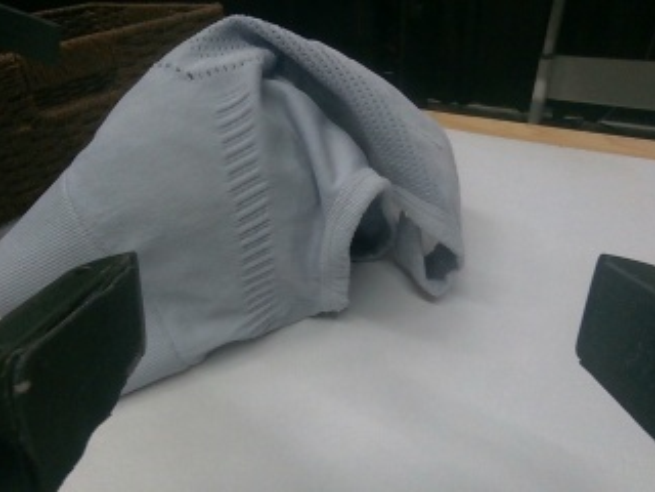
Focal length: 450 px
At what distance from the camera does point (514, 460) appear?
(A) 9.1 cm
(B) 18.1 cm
(B)
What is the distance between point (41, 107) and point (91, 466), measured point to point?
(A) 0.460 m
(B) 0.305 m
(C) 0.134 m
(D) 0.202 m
(B)
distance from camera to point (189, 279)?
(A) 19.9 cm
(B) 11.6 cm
(A)
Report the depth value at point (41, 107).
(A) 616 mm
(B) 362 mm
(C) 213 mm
(B)
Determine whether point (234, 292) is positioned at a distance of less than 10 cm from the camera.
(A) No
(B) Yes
(A)
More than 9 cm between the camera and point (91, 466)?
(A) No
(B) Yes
(B)
